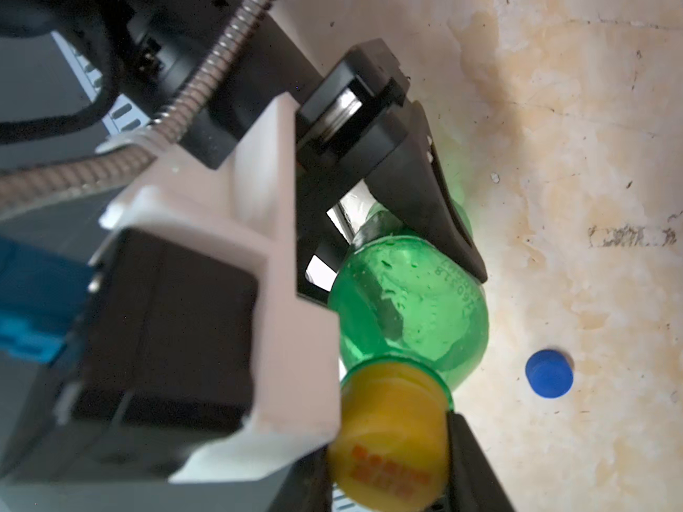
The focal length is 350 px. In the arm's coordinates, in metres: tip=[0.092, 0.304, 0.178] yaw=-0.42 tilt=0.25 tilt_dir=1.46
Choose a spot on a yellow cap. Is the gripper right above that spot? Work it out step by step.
Yellow cap: at (390, 455)
Where the gripper would land: (410, 259)
Gap right in the picture ≈ 0.000 m
Gap up in the picture ≈ 0.009 m (as if seen from straight overhead; perspective puts the point's pixel below the landing spot)
Picture right, in the arm's axes = (cos(yaw), sin(yaw)) = (cos(-0.42), sin(-0.42)) = (0.913, -0.408)
Picture up, in the arm's axes = (-sin(yaw), cos(yaw)) = (0.408, 0.913)
Move = gap right * picture right + gap up * picture up = 0.000 * (0.913, -0.408) + 0.009 * (0.408, 0.913) = (0.004, 0.008) m
Target = tip + move = (0.092, 0.304) + (0.004, 0.008) = (0.096, 0.312) m
Distance to move = sqrt(0.004^2 + 0.008^2) = 0.009 m
Lined up (within 0.02 m)? 0.009 < 0.02, so yes
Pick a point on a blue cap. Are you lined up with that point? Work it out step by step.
Blue cap: at (550, 374)
Where the gripper would land: (410, 259)
Gap right in the picture ≈ 0.105 m
Gap up in the picture ≈ -0.079 m
Picture right, in the arm's axes = (cos(yaw), sin(yaw)) = (cos(-0.42), sin(-0.42)) = (0.913, -0.408)
Picture up, in the arm's axes = (-sin(yaw), cos(yaw)) = (0.408, 0.913)
Move = gap right * picture right + gap up * picture up = 0.105 * (0.913, -0.408) + (-0.079) * (0.408, 0.913) = (0.064, -0.115) m
Target = tip + move = (0.092, 0.304) + (0.064, -0.115) = (0.156, 0.189) m
Distance to move = sqrt(0.064^2 + (-0.115)^2) = 0.132 m
Lined up (within 0.02 m)? 0.132 >= 0.02, so no
